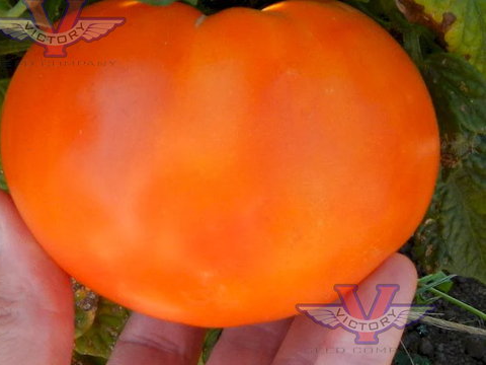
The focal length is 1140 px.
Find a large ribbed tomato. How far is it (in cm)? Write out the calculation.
Position in the image: (223, 155)
Edges: (4, 167), (438, 146)
Apparent size = sqrt((438 - 4)^2 + (167 - 146)^2) = 435 px
Real size ≈ 10.5 cm
Distance from the camera = focal length * real size / apparent size = 1140 * 10.5 / 435 = 27.5 cm
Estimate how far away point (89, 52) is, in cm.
28.0
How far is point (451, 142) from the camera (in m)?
0.32
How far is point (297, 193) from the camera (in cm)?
27.1
